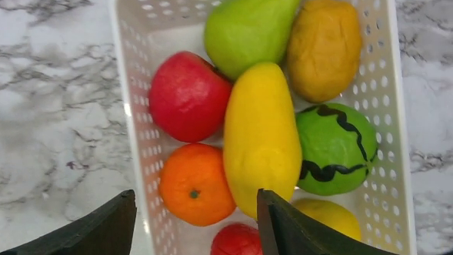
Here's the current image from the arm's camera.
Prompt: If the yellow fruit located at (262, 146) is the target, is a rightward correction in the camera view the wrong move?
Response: No

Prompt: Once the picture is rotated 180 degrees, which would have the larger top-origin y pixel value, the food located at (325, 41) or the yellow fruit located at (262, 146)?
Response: The food

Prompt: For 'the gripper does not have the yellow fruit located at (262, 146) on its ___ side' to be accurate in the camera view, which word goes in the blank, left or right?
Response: Left

